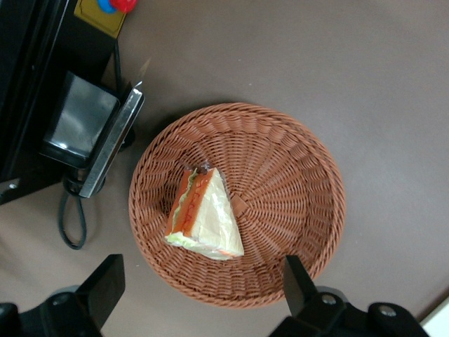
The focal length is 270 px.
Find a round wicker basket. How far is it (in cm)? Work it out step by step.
Position in the image: (295, 183)
Edges: (146, 260), (326, 149)
Size in the image = sqrt((326 - 146)^2 + (260 - 149)^2) = 211 px
Physical size: about 29.3 cm
Depth = focal length * physical size / size in the image = 270 * 29.3 / 211 = 37.5 cm
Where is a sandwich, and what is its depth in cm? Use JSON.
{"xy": [203, 221], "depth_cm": 31.5}
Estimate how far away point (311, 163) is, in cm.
36.4
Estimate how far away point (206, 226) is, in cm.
31.9
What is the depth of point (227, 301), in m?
0.399
